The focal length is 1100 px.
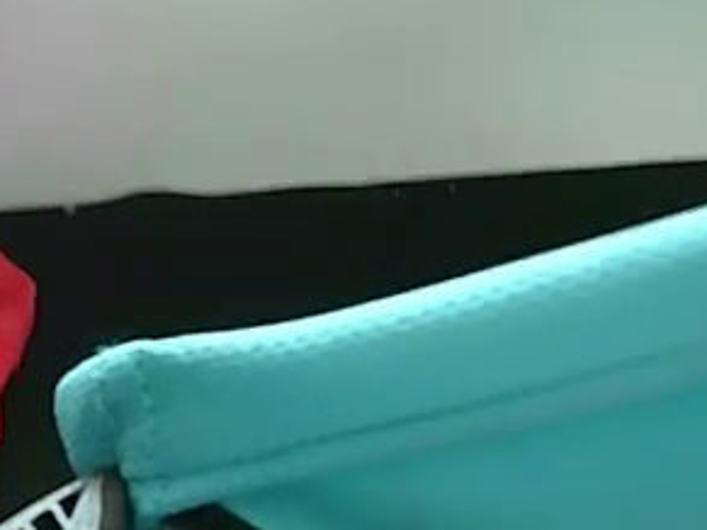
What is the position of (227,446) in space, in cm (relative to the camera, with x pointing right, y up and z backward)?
(-1.4, -2.0, -12.2)

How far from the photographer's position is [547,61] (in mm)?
536

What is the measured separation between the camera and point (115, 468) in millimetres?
124

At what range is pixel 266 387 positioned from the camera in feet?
0.400

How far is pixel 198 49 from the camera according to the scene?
53.2 cm

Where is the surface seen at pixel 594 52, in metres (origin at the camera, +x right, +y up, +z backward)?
(0.109, 0.097, -0.532)

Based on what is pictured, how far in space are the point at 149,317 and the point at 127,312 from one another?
0.013 m

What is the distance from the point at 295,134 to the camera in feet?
1.850

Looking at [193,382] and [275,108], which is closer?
[193,382]

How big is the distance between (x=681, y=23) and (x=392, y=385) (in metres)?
0.438

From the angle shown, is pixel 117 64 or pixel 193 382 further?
pixel 117 64

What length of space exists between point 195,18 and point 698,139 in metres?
0.249

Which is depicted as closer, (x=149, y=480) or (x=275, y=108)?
(x=149, y=480)

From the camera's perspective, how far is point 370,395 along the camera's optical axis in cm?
12.4

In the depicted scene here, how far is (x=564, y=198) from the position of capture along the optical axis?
1.999 ft

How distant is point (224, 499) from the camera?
12.3cm

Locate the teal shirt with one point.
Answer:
(640, 485)

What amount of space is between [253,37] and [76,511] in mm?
433
